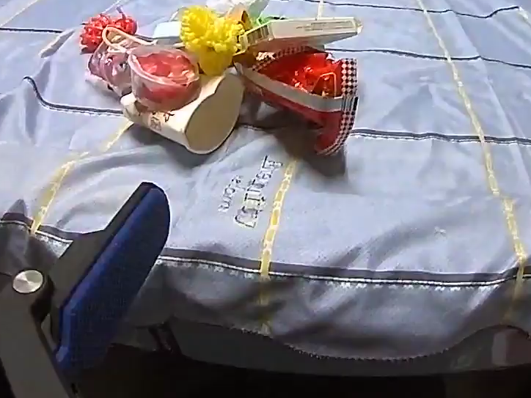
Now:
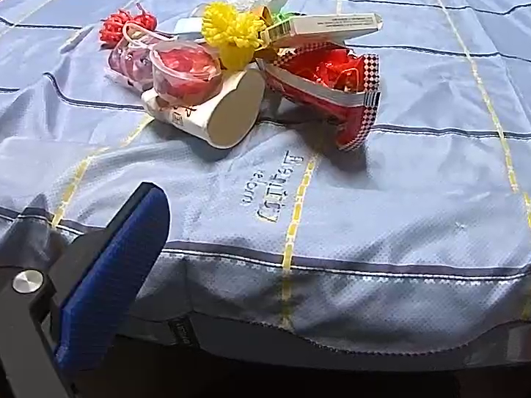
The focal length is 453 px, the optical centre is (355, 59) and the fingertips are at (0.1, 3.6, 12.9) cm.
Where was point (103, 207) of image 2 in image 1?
[83, 213]
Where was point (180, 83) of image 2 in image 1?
[158, 88]
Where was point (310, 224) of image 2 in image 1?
[288, 230]
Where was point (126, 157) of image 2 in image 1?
[106, 162]
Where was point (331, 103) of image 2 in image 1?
[309, 107]
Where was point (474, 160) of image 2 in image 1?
[454, 164]
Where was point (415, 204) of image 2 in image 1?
[394, 209]
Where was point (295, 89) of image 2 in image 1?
[273, 93]
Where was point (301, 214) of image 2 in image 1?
[279, 219]
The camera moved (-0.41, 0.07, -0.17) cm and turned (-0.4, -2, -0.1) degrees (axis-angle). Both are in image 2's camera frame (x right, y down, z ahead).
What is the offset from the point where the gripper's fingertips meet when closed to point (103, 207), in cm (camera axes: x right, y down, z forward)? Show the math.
Same point in image 1: (83, 213)
Lens distortion: too large to triangulate
Depth by eye ≈ 24.6 cm
Right of the camera ≈ -16.1 cm
Down from the camera ≈ 9.5 cm
From the fingertips = (right, down, depth) - fingertips = (-16.1, 9.5, 24.6) - (0.1, 3.6, 12.9) = (-16.2, 5.9, 11.7) cm
Would closing now pinch that exact spot? no
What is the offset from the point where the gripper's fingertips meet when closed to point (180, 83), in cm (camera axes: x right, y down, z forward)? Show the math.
Same point in image 1: (158, 88)
Lens distortion: too large to triangulate
Depth by eye ≈ 31.6 cm
Right of the camera ≈ -12.8 cm
Down from the camera ≈ 1.8 cm
From the fingertips = (right, down, depth) - fingertips = (-12.8, 1.8, 31.6) - (0.1, 3.6, 12.9) = (-12.9, -1.8, 18.7) cm
Would closing now pinch that exact spot? no
